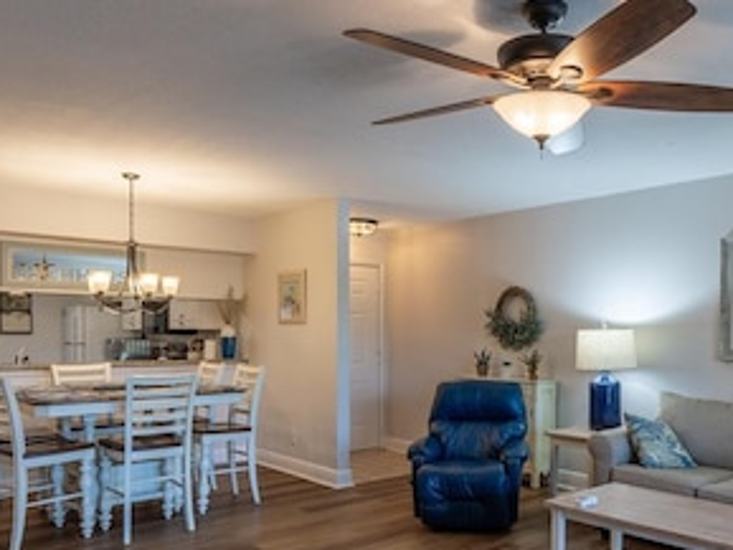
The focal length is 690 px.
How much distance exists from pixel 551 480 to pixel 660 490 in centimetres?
142

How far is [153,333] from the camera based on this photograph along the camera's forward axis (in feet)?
23.7

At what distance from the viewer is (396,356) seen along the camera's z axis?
7.40 metres

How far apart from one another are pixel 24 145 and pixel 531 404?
381 centimetres

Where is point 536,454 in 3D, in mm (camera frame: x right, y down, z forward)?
(1399, 1472, 5385)

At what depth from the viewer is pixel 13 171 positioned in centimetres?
520

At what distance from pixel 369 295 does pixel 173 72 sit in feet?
14.7

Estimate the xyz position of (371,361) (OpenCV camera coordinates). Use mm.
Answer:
(108, 933, 7395)

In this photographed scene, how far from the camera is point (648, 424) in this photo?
161 inches

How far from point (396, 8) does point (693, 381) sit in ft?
11.5

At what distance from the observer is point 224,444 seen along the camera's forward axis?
6487mm

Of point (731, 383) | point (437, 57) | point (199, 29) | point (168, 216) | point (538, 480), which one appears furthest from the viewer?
point (168, 216)

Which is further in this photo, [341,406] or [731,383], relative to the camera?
[341,406]

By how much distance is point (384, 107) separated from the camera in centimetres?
344

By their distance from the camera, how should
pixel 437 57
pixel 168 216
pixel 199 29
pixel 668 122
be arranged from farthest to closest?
pixel 168 216 > pixel 668 122 > pixel 199 29 > pixel 437 57

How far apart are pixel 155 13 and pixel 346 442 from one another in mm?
3910

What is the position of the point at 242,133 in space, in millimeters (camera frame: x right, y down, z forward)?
(-619, -744, 4015)

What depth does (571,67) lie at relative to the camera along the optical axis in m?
2.10

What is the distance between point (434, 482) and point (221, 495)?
202 centimetres

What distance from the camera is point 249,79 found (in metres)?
3.19

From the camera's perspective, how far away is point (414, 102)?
3.34m

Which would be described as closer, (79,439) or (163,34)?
(163,34)

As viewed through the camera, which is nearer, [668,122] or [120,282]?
[668,122]
